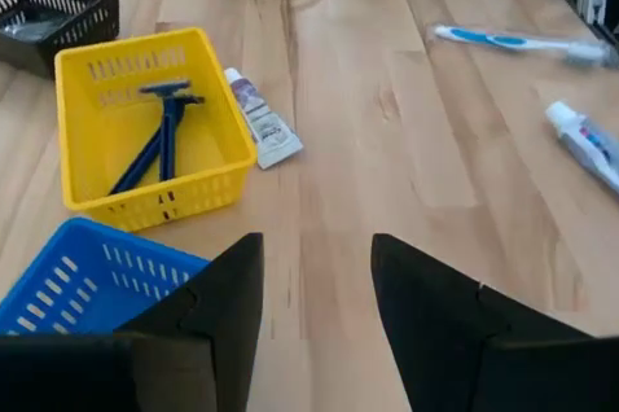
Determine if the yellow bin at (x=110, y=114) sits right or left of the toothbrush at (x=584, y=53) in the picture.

Left.

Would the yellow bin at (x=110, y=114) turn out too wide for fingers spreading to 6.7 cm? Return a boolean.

True

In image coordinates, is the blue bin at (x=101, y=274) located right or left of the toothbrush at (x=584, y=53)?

Left.

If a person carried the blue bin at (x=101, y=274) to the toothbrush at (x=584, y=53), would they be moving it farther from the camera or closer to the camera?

Farther.

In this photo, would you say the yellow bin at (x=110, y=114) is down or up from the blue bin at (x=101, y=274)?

Up.

